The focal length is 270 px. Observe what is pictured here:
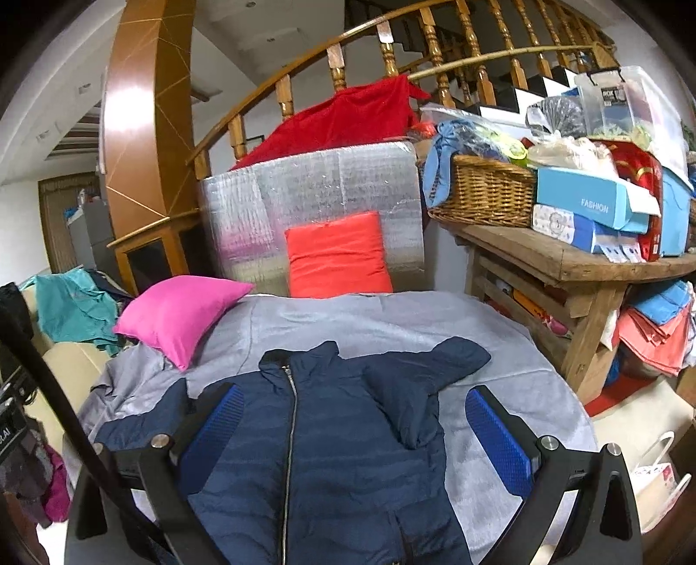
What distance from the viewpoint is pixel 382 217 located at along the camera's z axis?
1.105m

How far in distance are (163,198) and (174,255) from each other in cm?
25.4

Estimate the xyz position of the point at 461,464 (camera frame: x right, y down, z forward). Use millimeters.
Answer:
(171, 249, 340)

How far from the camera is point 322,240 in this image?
42.36 inches

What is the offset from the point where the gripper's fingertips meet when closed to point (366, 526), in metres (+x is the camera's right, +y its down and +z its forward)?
(0.018, 0.249, 0.128)

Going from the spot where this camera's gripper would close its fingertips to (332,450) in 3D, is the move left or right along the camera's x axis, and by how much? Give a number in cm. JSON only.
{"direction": "left", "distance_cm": 3.3}

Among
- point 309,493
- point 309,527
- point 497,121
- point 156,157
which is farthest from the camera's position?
point 497,121

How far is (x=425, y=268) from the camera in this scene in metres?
1.236

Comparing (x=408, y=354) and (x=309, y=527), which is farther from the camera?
(x=408, y=354)

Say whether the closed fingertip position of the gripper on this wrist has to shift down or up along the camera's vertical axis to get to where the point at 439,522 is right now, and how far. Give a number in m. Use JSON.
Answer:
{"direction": "down", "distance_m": 0.247}

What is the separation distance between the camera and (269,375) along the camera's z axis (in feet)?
1.810

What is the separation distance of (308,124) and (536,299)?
1.114 metres

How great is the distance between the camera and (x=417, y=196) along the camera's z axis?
1040mm

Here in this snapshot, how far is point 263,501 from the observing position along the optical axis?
0.300m

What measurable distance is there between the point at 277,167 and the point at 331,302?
63.2 centimetres

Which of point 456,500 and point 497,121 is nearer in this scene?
point 456,500

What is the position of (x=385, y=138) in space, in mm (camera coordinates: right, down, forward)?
(137, -695, 949)

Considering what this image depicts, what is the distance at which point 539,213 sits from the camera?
0.602 metres

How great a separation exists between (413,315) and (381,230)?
48.7 cm

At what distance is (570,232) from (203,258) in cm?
143.7

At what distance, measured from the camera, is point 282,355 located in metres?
0.587

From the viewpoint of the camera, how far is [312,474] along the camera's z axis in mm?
346

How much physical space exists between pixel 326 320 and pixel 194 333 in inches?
15.87

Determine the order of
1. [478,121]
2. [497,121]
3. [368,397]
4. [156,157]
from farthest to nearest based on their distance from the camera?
[497,121], [156,157], [478,121], [368,397]

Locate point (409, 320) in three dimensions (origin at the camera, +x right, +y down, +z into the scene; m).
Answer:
(0.164, 0.045, 0.761)

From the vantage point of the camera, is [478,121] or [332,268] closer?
[478,121]

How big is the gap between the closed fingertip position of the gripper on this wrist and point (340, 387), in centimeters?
40.4
